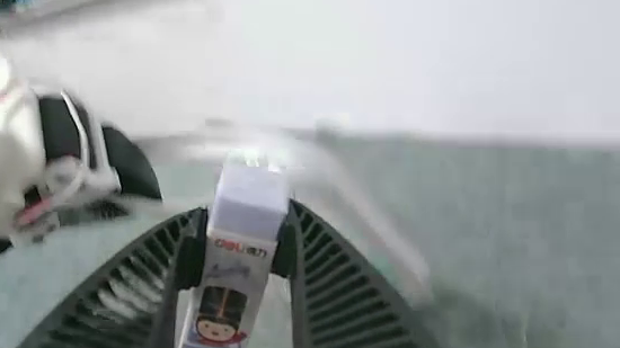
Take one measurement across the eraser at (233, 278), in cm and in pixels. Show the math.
Real size: about 1.6 cm
Endpoints: (202, 269), (265, 288)
Size in pixels = sqrt((265 - 202)^2 + (288 - 269)^2) = 66 px
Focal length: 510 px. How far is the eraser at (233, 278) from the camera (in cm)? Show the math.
Distance = focal length * real size / size in pixels = 510 * 1.6 / 66 = 12.4 cm
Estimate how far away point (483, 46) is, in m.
0.498
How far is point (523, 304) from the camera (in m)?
0.333
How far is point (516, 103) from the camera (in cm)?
50.6
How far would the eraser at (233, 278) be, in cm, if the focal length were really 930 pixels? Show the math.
Distance = focal length * real size / size in pixels = 930 * 1.6 / 66 = 22.5 cm
